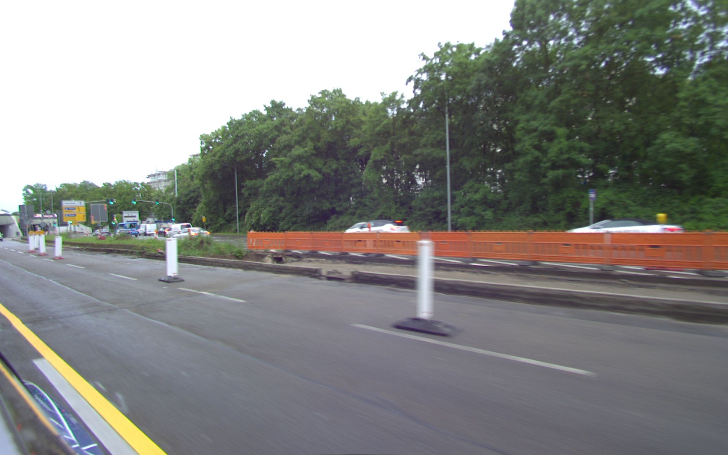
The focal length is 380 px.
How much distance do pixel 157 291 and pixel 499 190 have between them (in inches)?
970

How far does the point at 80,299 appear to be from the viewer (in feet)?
28.6

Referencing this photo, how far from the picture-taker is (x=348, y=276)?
43.6 ft

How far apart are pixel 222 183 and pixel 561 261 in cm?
5584

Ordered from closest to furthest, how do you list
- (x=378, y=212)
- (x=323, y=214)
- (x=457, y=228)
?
(x=457, y=228) → (x=378, y=212) → (x=323, y=214)

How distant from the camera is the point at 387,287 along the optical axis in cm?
1021

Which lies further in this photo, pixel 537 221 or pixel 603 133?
pixel 537 221

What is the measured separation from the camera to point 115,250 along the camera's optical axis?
2720cm

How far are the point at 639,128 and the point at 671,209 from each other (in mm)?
4657

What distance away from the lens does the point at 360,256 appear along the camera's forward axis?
1798 centimetres

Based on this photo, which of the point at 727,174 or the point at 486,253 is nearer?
the point at 486,253

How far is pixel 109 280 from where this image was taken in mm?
12395

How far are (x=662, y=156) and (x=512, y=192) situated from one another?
8580 mm

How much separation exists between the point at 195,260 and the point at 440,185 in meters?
24.0

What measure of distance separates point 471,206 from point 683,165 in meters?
14.9

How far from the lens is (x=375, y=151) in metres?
34.3

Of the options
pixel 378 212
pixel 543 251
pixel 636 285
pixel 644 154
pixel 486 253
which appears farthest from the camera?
pixel 378 212

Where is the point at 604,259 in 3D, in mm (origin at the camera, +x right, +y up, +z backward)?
(7162, -955, -11003)

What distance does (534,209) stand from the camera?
26275mm

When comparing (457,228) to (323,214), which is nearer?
(457,228)

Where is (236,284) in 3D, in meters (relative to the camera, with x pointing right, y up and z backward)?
(-3.40, -1.56, -10.53)

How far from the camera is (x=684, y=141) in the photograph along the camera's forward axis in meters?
19.1

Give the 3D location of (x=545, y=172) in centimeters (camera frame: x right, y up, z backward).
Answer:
(1133, 318, -2297)
